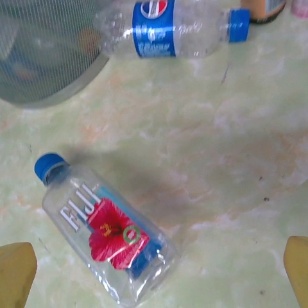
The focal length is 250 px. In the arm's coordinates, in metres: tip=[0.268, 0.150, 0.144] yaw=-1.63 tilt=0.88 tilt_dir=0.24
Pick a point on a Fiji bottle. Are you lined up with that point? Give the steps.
Fiji bottle: at (108, 231)
Where the gripper would land if lowered straight down: (212, 253)
Offset right in the image ≈ -0.067 m
Offset up in the image ≈ 0.017 m
Image right, in the arm's axes = (cos(yaw), sin(yaw)) = (cos(-1.63), sin(-1.63)) = (-0.059, -0.998)
Image up, in the arm's axes = (-sin(yaw), cos(yaw)) = (0.998, -0.059)
Move = offset right × image right + offset up × image up = -0.067 × (-0.059, -0.998) + 0.017 × (0.998, -0.059) = (0.021, 0.066) m
Goal = tip + move = (0.268, 0.150) + (0.021, 0.066) = (0.289, 0.216) m
Length of the move = √(0.021² + 0.066²) = 0.069 m
Lined up (within 0.02 m)? 0.069 ≥ 0.02, so no
